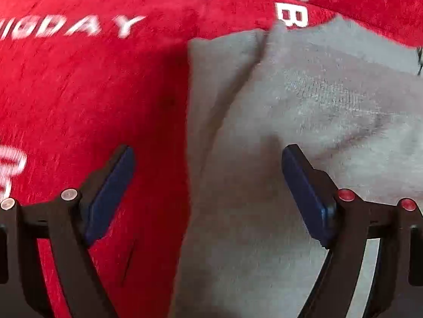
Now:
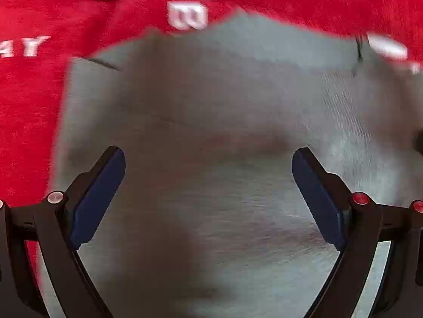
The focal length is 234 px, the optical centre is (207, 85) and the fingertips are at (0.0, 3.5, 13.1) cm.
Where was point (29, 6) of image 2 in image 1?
out of view
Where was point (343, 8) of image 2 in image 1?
[411, 21]
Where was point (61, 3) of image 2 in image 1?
out of view
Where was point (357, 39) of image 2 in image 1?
[417, 47]
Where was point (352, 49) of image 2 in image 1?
[414, 56]
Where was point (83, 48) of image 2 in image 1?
[183, 34]
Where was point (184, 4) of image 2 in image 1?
[288, 4]
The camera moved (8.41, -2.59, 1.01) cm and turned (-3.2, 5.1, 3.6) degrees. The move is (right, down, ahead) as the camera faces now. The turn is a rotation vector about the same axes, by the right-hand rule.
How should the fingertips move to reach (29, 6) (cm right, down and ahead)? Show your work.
In image 1: out of view, so can't triangulate
Depth by eye: about 19.8 cm
Right of the camera: about -20.2 cm
Down from the camera: about -8.9 cm
Offset = (right, down, depth) - fingertips = (-20.2, -8.9, 19.8) - (0.0, 3.5, 13.1) = (-20.2, -12.4, 6.7) cm
If I closed now, would that point be between the fingertips? no
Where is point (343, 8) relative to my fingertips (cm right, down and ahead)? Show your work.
In image 1: (411, 21)
Lens distortion: too large to triangulate
Depth by eye: about 19.0 cm
Right of the camera: about 13.1 cm
Down from the camera: about -7.4 cm
Offset = (right, down, depth) - fingertips = (13.1, -7.4, 19.0) - (0.0, 3.5, 13.1) = (13.1, -10.9, 5.9) cm
If I closed now, would that point be between the fingertips? no
